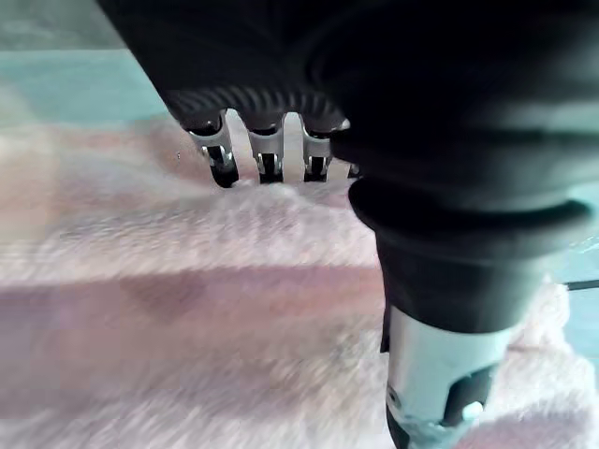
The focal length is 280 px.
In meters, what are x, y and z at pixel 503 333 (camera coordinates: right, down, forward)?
(0.047, 0.024, 0.068)

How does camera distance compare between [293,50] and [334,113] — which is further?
[334,113]

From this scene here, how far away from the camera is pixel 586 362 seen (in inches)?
5.17

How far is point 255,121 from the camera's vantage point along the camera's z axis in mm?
115

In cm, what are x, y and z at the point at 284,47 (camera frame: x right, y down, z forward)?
(-0.5, -4.0, 6.1)

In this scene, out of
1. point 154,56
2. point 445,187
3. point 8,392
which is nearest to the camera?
point 445,187

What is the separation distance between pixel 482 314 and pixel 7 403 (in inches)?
6.05

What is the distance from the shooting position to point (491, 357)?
7.0 cm

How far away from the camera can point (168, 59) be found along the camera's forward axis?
75 mm

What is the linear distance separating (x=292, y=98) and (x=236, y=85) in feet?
0.054

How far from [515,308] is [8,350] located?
16.9 centimetres

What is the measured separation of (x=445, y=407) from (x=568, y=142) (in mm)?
71

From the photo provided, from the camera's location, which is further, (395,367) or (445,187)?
(395,367)

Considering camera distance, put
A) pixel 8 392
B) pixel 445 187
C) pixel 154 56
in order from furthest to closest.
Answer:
pixel 8 392
pixel 154 56
pixel 445 187

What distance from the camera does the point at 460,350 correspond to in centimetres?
7.0

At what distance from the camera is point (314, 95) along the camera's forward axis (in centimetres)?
7.7

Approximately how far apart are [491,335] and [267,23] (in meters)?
0.084

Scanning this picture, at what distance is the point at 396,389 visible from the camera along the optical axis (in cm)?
8.7

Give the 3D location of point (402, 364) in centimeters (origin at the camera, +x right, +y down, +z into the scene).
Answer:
(2.8, 3.8, 8.2)

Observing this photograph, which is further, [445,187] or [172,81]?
[172,81]

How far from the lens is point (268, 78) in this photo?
74mm

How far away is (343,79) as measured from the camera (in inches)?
2.27
